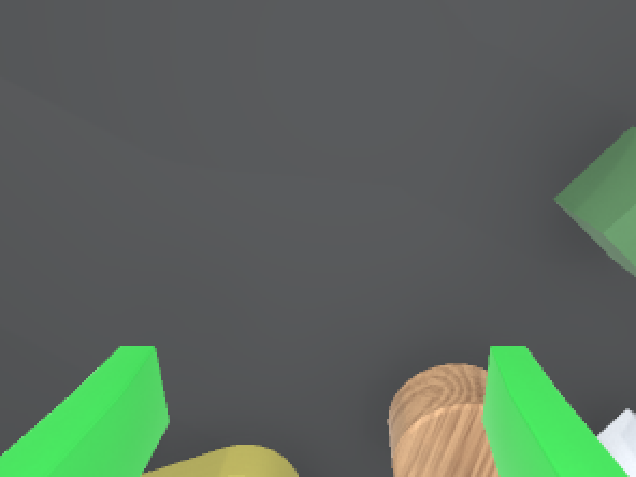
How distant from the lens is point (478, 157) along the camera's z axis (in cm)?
12.4

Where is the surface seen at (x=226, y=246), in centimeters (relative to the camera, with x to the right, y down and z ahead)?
(-2.6, 0.2, 13.9)

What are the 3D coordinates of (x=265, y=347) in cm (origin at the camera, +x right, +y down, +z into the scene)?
(-1.6, 3.3, 15.0)

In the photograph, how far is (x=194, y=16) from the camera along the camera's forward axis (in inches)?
4.62

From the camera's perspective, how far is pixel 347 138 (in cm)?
12.5

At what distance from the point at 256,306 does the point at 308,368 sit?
0.088ft

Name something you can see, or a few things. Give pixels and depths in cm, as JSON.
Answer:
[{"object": "cylinder", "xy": [443, 441], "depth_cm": 13.4}]

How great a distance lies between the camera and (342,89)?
0.396 ft

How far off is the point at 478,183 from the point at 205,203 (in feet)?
0.25

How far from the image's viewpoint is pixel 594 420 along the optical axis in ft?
0.50

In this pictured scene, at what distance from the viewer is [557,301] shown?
0.452 feet

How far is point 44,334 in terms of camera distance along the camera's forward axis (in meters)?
0.15

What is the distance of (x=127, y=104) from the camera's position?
126 millimetres
